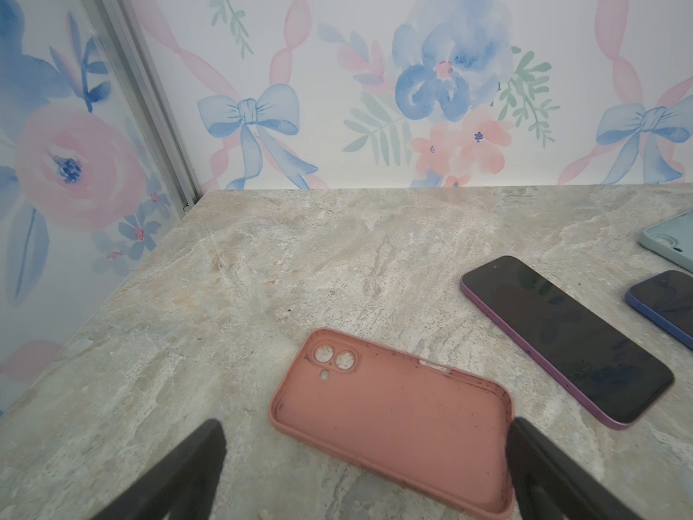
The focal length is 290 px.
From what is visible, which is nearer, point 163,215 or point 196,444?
point 196,444

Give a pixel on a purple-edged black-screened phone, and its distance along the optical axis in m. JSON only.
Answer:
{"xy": [564, 342], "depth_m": 0.210}

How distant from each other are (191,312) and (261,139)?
27.3 cm

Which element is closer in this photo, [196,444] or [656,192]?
[196,444]

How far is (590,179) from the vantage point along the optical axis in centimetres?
43.8

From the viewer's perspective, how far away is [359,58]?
380mm

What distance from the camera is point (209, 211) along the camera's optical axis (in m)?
0.415

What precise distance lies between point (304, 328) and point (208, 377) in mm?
77

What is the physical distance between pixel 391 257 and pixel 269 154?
0.869 ft

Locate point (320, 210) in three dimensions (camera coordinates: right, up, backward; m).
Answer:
(-0.034, 0.062, -0.401)

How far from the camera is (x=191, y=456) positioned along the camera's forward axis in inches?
3.06

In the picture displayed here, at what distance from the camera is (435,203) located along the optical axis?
395 mm

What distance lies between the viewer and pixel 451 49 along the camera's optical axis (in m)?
0.366

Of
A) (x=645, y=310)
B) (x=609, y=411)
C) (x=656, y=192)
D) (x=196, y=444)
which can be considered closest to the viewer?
(x=196, y=444)

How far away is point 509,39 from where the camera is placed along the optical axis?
356 millimetres

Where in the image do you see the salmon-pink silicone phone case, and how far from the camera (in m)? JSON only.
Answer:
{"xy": [406, 395], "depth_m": 0.197}

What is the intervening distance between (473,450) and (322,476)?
0.091 metres

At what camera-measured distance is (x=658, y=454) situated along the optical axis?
0.158 m

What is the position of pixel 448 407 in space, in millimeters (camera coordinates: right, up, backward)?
(69, -93, -189)
